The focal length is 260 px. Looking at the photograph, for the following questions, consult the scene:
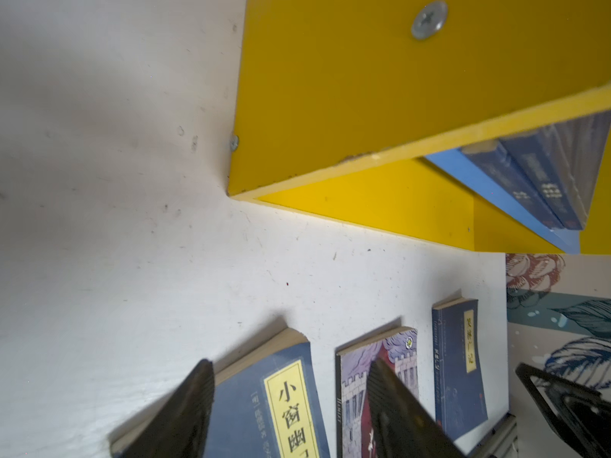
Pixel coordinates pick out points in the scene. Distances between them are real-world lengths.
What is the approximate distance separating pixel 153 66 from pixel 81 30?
36mm

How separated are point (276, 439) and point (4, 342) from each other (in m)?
0.17

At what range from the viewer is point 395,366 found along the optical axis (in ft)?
1.00

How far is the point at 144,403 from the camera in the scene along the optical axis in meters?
0.14

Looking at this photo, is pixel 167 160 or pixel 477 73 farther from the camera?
pixel 167 160

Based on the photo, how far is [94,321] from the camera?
12.9cm

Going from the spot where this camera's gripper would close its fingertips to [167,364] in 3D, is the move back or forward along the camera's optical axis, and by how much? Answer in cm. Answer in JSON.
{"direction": "forward", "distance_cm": 5.7}

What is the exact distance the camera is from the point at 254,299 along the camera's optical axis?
0.640 ft

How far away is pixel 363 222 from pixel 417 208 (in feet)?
0.41

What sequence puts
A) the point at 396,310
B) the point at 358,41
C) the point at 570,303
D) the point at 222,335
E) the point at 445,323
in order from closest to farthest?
the point at 358,41 → the point at 222,335 → the point at 396,310 → the point at 445,323 → the point at 570,303

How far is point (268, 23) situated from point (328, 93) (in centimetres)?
9.4

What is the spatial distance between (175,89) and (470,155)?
16.8 cm

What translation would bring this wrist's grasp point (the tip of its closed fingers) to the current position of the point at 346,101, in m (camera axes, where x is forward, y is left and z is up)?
(0.011, -0.023, 0.098)

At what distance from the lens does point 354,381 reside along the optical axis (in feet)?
0.86

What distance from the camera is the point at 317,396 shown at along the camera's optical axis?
8.04 inches

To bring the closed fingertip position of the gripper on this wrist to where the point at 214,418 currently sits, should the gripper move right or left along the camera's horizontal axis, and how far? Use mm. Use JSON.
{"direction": "left", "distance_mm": 50}

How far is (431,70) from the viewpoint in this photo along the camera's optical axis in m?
0.08

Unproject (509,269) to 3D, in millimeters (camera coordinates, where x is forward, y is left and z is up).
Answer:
(755, -563, -105)

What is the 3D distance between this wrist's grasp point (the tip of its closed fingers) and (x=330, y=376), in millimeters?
175

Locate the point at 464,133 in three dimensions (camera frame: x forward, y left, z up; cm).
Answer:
(7.6, -4.5, 2.6)

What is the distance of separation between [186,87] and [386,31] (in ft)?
0.43

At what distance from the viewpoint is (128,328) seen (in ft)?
0.46

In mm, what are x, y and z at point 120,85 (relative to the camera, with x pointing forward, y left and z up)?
(139, 106, 77)

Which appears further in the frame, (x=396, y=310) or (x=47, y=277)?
(x=396, y=310)

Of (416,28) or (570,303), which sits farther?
(570,303)

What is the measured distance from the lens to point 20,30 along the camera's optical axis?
112 millimetres

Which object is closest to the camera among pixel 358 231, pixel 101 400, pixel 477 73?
pixel 477 73
